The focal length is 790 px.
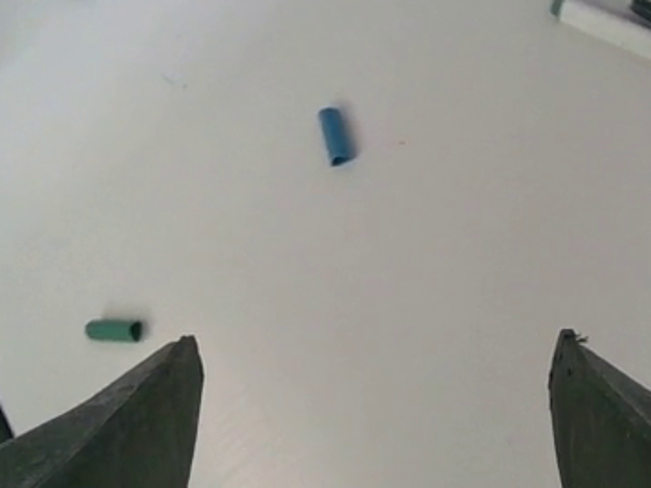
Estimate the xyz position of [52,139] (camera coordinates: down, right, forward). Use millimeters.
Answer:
(-65, -169, 507)

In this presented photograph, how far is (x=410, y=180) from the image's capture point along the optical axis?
0.41 m

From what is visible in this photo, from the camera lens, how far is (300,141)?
0.44m

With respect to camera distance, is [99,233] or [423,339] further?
[99,233]

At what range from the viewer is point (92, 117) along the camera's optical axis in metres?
0.50

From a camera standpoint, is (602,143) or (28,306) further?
(28,306)

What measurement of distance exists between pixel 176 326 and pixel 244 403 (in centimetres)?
6.1

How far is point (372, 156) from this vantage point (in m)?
0.42

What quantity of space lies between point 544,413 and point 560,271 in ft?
0.22

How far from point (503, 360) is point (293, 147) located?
0.17 meters

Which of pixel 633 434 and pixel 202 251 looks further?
pixel 202 251

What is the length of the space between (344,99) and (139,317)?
167mm

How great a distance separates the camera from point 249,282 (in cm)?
43.0

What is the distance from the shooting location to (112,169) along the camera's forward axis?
48.3cm

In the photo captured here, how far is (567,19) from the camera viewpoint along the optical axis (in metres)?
0.39

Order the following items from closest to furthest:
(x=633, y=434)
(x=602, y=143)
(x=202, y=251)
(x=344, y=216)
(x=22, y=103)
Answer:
1. (x=633, y=434)
2. (x=602, y=143)
3. (x=344, y=216)
4. (x=202, y=251)
5. (x=22, y=103)

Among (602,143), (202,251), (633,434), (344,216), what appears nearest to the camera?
(633,434)

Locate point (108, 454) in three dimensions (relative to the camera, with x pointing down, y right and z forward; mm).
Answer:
(26, -26, 98)

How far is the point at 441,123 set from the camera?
0.41 metres

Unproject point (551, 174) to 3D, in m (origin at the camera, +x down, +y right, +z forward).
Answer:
(-0.034, 0.112, 0.382)

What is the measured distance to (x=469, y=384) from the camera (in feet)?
1.22

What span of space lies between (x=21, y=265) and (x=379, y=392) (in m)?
0.24

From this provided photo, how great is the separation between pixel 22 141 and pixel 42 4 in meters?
0.10
